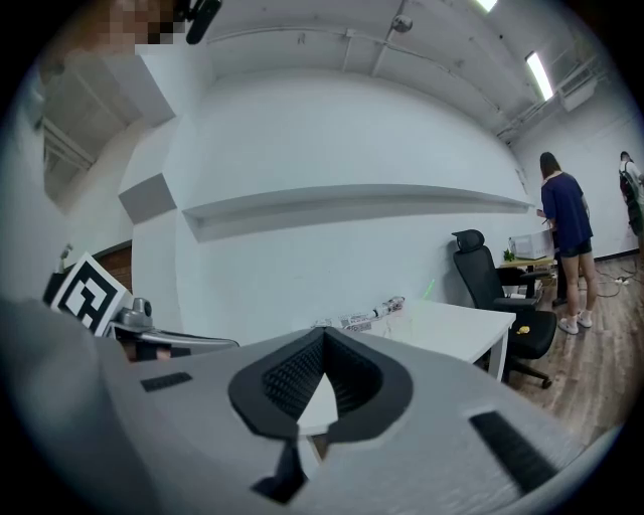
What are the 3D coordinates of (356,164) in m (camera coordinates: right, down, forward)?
(0.198, -0.530, 0.810)

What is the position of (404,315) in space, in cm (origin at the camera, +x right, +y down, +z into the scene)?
(40.6, 30.7, 68.1)

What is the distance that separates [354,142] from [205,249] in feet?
3.77

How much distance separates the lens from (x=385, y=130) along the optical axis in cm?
91.3

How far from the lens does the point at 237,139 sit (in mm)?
747

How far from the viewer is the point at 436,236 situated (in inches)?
39.39

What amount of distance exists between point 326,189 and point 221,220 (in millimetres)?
654

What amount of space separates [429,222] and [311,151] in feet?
3.19

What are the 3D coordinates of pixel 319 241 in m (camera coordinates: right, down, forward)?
(-0.021, -0.071, 0.875)

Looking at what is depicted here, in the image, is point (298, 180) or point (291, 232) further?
point (291, 232)

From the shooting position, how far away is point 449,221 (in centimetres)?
105.0

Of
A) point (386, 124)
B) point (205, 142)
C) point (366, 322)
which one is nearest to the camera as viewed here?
point (366, 322)

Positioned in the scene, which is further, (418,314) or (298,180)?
(298,180)

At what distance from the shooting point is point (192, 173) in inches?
26.59

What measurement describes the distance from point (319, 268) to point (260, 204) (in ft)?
1.65

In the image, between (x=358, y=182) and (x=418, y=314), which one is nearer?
(x=418, y=314)

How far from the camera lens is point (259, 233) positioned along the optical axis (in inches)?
32.97

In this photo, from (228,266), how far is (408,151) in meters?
1.42

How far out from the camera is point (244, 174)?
0.71 meters

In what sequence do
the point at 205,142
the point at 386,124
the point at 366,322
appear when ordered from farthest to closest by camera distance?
the point at 386,124 → the point at 205,142 → the point at 366,322

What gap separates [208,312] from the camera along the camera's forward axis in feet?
2.41

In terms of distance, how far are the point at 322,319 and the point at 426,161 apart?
1.32 metres

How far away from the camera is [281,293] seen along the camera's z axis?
2.639 ft
